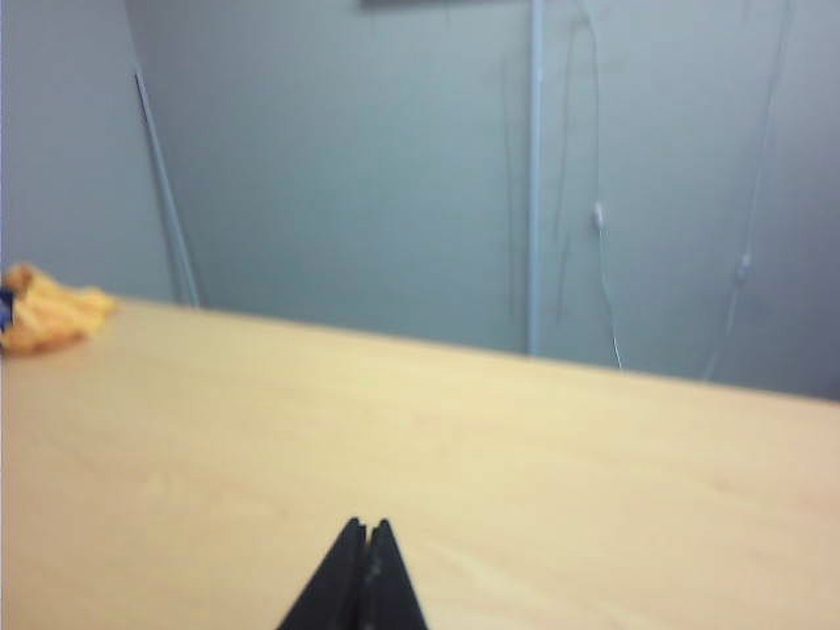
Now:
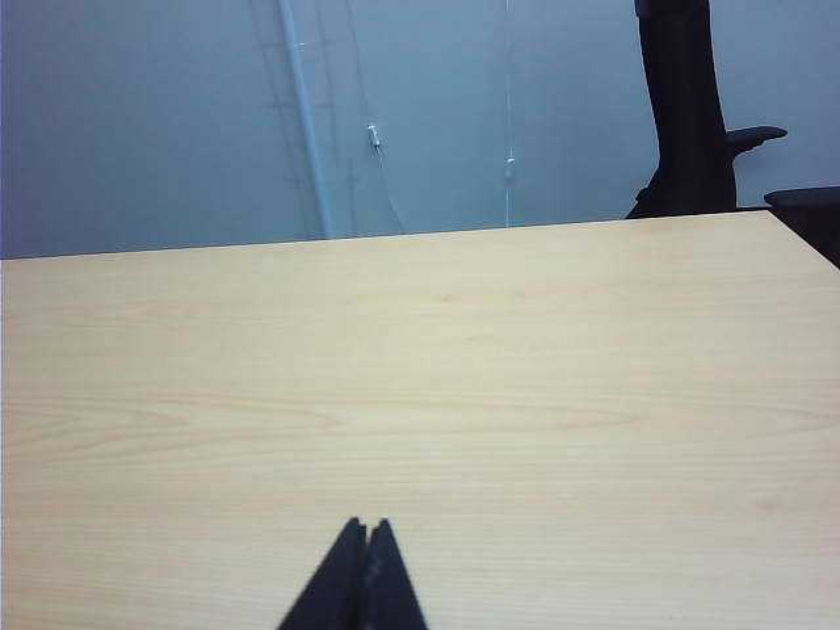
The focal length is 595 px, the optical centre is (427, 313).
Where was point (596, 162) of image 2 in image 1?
out of view
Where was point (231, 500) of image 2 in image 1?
out of view
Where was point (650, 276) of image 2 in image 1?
out of view
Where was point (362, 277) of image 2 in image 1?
[612, 425]
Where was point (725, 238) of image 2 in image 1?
out of view
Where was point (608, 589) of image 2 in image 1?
out of view
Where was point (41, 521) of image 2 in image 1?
out of view
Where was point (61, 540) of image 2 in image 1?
out of view
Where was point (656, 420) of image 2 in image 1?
out of view
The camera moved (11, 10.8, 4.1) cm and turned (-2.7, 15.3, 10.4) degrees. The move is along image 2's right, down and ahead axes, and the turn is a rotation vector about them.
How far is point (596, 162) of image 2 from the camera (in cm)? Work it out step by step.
Same point in image 1: out of view, so can't triangulate
Depth by eye ≈ 173.0 cm
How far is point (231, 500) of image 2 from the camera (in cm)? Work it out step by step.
Same point in image 1: out of view, so can't triangulate
Depth by eye ≈ 35.5 cm
